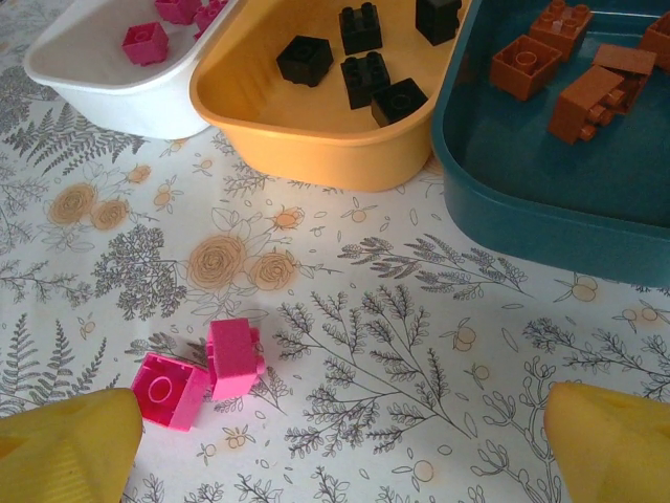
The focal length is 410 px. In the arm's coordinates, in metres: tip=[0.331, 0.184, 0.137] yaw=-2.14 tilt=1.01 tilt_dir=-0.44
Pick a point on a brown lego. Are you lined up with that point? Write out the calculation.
Brown lego: at (525, 67)
Where the gripper would land if lowered straight down: (389, 457)
Error right in the picture: about 0.109 m
Error up in the picture: about 0.222 m
Picture right, in the arm's axes = (cos(yaw), sin(yaw)) = (cos(-2.14), sin(-2.14)) = (-0.539, -0.842)
Picture up, in the arm's axes = (-sin(yaw), cos(yaw)) = (0.842, -0.539)
Move = error right * picture right + error up * picture up = 0.109 * (-0.539, -0.842) + 0.222 * (0.842, -0.539) = (0.128, -0.211) m
Goal = tip + move = (0.331, 0.184) + (0.128, -0.211) = (0.459, -0.027) m
Distance to move = sqrt(0.128^2 + (-0.211)^2) = 0.247 m
Lined up (within 0.02 m)? 0.247 >= 0.02, so no
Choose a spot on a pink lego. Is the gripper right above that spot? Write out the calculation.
Pink lego: at (169, 387)
Where the gripper would land if lowered straight down: (389, 457)
Error right in the picture: about -0.109 m
Error up in the picture: about 0.033 m
Picture right, in the arm's axes = (cos(yaw), sin(yaw)) = (cos(-2.14), sin(-2.14)) = (-0.539, -0.842)
Picture up, in the arm's axes = (-sin(yaw), cos(yaw)) = (0.842, -0.539)
Move = error right * picture right + error up * picture up = -0.109 * (-0.539, -0.842) + 0.033 * (0.842, -0.539) = (0.087, 0.074) m
Goal = tip + move = (0.331, 0.184) + (0.087, 0.074) = (0.418, 0.258) m
Distance to move = sqrt(0.087^2 + 0.074^2) = 0.114 m
Lined up (within 0.02 m)? 0.114 >= 0.02, so no
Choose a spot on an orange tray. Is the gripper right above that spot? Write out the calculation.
Orange tray: at (294, 131)
Where the gripper would land if lowered straight down: (389, 457)
Error right in the picture: about -0.033 m
Error up in the picture: about 0.152 m
Picture right, in the arm's axes = (cos(yaw), sin(yaw)) = (cos(-2.14), sin(-2.14)) = (-0.539, -0.842)
Picture up, in the arm's axes = (-sin(yaw), cos(yaw)) = (0.842, -0.539)
Move = error right * picture right + error up * picture up = -0.033 * (-0.539, -0.842) + 0.152 * (0.842, -0.539) = (0.146, -0.054) m
Goal = tip + move = (0.331, 0.184) + (0.146, -0.054) = (0.477, 0.130) m
Distance to move = sqrt(0.146^2 + (-0.054)^2) = 0.156 m
Lined up (within 0.02 m)? 0.156 >= 0.02, so no
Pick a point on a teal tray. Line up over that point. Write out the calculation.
Teal tray: at (557, 198)
Where the gripper would land if lowered straight down: (389, 457)
Error right in the picture: about 0.110 m
Error up in the picture: about 0.133 m
Picture right, in the arm's axes = (cos(yaw), sin(yaw)) = (cos(-2.14), sin(-2.14)) = (-0.539, -0.842)
Picture up, in the arm's axes = (-sin(yaw), cos(yaw)) = (0.842, -0.539)
Move = error right * picture right + error up * picture up = 0.110 * (-0.539, -0.842) + 0.133 * (0.842, -0.539) = (0.053, -0.164) m
Goal = tip + move = (0.331, 0.184) + (0.053, -0.164) = (0.384, 0.020) m
Distance to move = sqrt(0.053^2 + (-0.164)^2) = 0.172 m
Lined up to begin with (within 0.02 m)? 0.172 >= 0.02, so no
